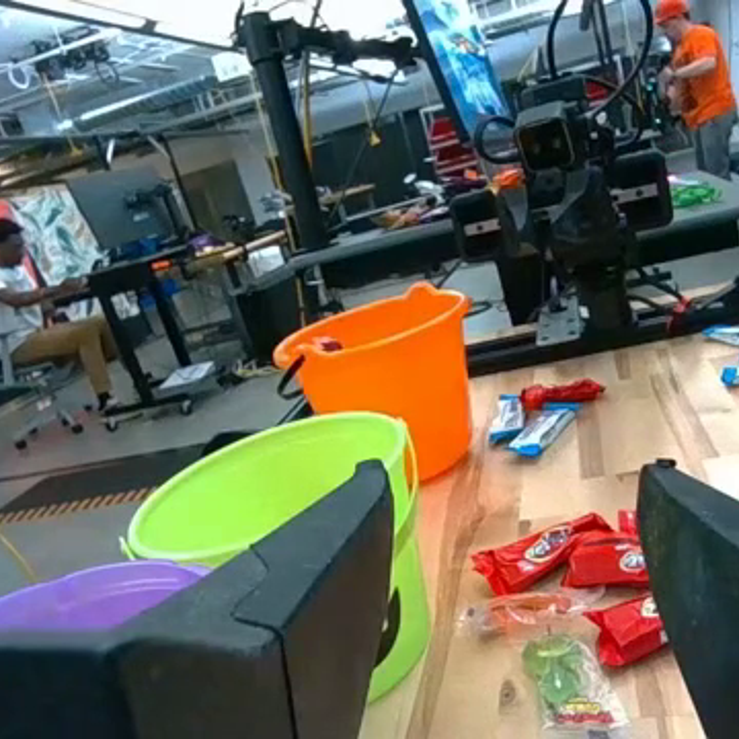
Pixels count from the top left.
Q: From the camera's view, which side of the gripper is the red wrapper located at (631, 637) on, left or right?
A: Right
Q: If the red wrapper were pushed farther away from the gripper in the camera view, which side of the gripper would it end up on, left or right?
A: Right
